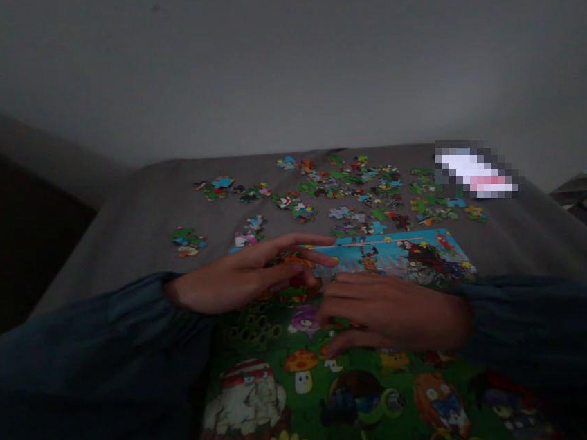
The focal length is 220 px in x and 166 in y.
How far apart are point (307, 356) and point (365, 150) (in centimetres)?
45.2

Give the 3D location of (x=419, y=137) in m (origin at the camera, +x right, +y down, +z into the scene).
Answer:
(0.270, -0.236, 0.439)

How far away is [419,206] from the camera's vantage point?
12.76 inches

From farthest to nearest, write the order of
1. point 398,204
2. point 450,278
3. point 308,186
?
1. point 308,186
2. point 398,204
3. point 450,278

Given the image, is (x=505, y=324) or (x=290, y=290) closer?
(x=505, y=324)

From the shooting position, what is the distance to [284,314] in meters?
0.232

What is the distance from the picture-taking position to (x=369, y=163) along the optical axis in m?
0.410

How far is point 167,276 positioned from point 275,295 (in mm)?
115

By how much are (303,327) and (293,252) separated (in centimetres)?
9.9

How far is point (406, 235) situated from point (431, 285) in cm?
9.1

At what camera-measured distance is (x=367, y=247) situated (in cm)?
28.2

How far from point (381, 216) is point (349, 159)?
0.185 meters

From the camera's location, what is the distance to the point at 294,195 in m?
0.367

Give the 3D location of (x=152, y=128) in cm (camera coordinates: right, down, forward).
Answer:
(-26.7, -23.7, 48.8)

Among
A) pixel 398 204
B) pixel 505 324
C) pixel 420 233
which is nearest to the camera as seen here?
pixel 505 324

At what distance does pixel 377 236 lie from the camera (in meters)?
0.295

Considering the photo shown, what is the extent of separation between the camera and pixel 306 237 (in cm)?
22.1

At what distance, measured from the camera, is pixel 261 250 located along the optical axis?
0.197 metres

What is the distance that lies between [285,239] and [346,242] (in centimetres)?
11.3

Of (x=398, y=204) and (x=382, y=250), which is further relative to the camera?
(x=398, y=204)

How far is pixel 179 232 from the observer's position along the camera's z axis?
1.110 ft

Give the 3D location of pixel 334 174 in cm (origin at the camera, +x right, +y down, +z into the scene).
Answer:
(7.7, -11.0, 39.8)

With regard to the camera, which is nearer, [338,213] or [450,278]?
[450,278]
